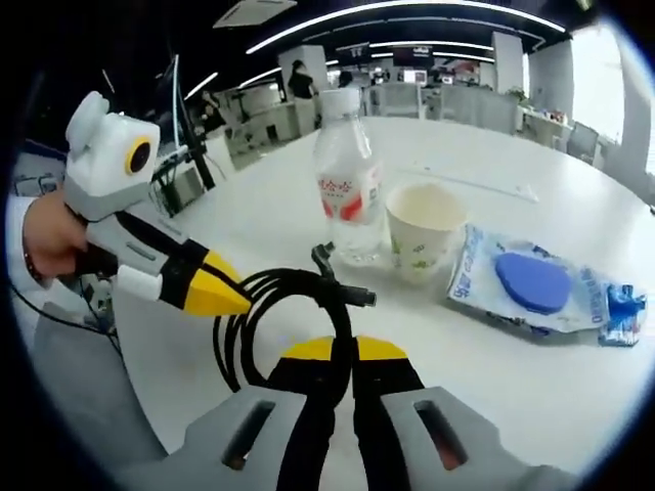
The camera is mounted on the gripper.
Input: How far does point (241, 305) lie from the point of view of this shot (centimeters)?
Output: 13.5 cm
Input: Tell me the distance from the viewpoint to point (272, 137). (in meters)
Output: 4.249 m
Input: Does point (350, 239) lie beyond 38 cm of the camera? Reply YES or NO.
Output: NO
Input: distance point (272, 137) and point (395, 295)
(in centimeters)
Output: 488.6 cm
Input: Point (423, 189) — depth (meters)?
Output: 0.196 m
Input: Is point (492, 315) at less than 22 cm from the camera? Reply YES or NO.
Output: YES
